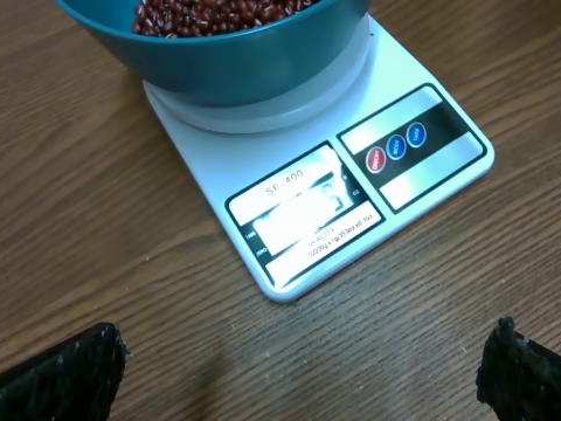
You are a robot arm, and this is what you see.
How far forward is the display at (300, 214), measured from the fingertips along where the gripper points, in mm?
110 mm
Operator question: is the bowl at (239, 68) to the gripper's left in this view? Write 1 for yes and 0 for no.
1
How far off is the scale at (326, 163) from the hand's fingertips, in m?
0.131 m
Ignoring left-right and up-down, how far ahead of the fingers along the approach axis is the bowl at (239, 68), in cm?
9.9 cm
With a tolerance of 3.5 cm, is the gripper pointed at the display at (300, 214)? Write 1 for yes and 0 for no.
1
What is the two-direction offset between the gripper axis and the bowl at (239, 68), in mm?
left 29 mm; up 56 mm
